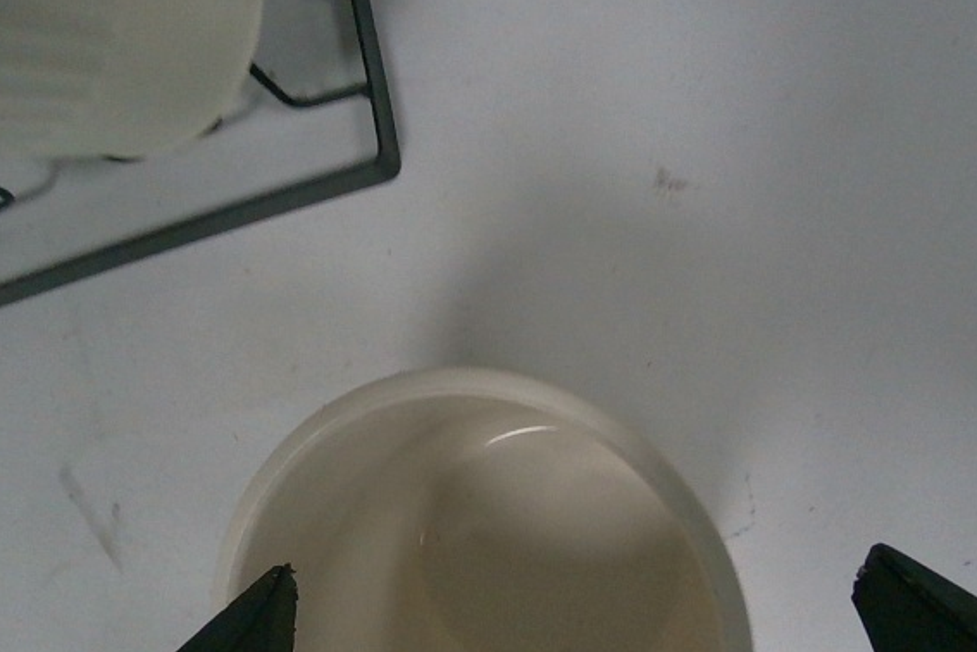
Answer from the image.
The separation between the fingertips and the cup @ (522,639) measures 10 centimetres.
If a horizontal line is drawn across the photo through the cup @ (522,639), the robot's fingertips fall above it.
